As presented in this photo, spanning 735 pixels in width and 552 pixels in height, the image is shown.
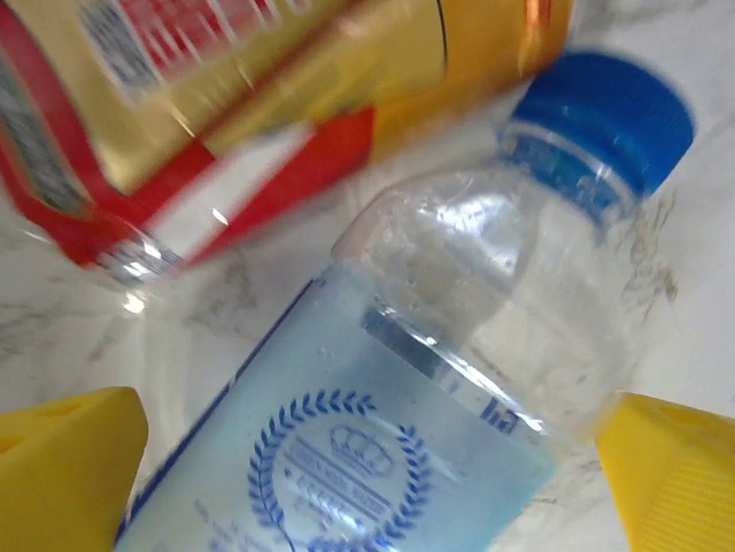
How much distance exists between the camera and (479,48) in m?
0.07

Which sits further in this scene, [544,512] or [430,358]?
[544,512]

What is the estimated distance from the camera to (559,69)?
0.294 ft

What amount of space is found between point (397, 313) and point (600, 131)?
52 millimetres

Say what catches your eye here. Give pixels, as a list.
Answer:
- clear bottle (459, 309)

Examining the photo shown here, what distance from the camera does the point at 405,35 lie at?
0.211 ft

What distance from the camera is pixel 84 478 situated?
0.253 feet

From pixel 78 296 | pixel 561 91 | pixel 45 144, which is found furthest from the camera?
pixel 78 296

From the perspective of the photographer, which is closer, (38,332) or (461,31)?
(461,31)

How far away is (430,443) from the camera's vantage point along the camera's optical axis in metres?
0.07

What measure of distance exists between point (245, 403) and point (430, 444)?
0.097ft

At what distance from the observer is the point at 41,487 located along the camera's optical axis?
6.8 centimetres

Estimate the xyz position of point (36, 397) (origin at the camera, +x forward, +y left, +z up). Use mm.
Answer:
(123, 92, -34)

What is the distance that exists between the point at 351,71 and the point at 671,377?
12.7 centimetres

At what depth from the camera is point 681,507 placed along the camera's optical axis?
70 millimetres

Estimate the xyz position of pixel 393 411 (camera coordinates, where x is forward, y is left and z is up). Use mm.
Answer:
(69, -4, -21)

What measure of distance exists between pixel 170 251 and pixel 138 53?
0.03m

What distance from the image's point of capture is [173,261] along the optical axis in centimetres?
7.3
